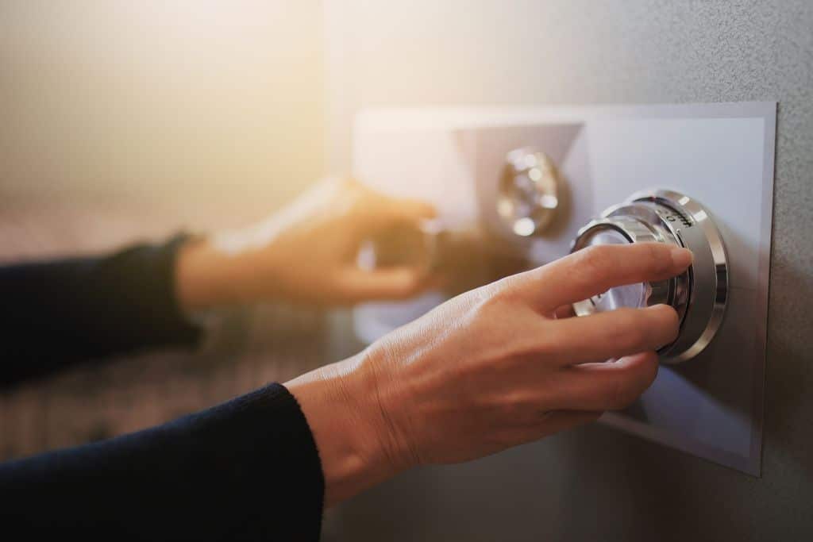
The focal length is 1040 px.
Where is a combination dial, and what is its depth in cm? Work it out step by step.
Location: (673, 292)
Opposite edges: (628, 199), (709, 342)
Size in pixels = sqrt((709 - 628)^2 + (342 - 199)^2) = 164 px
Actual size: about 7.2 cm
Distance = focal length * actual size / size in pixels = 1040 * 7.2 / 164 = 45.7 cm
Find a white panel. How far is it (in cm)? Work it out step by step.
Location: (598, 183)
Opposite edges: (364, 112), (764, 330)
Size in pixels = sqrt((764 - 364)^2 + (330 - 112)^2) = 456 px
Actual size: about 21.0 cm
Distance = focal length * actual size / size in pixels = 1040 * 21.0 / 456 = 47.9 cm
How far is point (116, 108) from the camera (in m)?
0.723
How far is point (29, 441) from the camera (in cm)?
72.1
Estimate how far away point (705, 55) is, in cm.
45.0
